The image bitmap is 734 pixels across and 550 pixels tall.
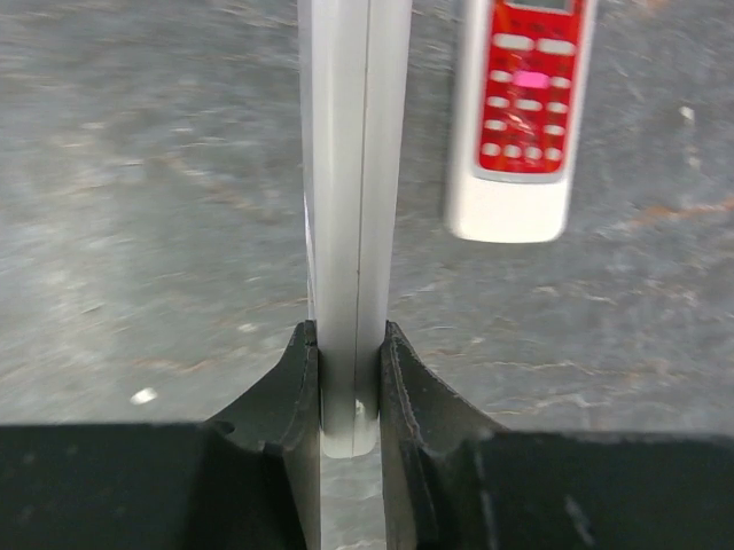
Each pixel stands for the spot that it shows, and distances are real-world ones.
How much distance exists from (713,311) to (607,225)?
0.088m

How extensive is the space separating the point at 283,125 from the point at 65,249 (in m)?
0.102

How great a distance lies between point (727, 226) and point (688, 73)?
8.3cm

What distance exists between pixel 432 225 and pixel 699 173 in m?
0.143

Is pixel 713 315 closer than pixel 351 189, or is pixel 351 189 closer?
pixel 351 189

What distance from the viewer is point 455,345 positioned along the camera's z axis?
0.801 ft

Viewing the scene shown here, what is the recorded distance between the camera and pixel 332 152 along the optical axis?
0.089 meters

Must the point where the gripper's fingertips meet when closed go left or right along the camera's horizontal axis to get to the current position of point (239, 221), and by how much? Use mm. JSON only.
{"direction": "left", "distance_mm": 50}

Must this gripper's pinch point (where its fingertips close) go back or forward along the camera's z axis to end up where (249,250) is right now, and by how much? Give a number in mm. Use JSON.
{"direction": "forward", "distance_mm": 64}

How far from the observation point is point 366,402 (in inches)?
4.71

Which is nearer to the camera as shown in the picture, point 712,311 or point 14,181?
point 14,181

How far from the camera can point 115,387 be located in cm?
21.4

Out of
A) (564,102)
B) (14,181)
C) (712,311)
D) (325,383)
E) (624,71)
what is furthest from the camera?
(712,311)

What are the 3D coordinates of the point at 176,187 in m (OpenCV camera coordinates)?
(-0.078, -0.036, 0.201)

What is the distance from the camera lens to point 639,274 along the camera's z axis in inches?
10.13

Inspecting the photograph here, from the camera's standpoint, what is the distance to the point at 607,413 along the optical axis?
0.273 meters

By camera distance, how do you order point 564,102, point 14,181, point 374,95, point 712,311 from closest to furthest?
point 374,95 → point 14,181 → point 564,102 → point 712,311

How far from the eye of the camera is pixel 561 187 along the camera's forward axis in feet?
0.717

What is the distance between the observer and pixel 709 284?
26.8 cm

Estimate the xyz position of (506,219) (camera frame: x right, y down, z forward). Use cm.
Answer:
(6.1, -2.4, 21.8)

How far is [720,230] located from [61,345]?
32.5 centimetres

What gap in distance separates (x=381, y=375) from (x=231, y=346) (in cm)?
12.3

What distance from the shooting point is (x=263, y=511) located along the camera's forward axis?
0.054 meters

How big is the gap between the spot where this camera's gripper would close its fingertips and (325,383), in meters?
0.038

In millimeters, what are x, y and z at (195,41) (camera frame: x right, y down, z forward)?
(-67, -91, 191)

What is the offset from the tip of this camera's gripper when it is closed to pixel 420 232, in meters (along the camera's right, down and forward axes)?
(0.028, -0.037, 0.078)

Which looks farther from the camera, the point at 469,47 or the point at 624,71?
the point at 624,71
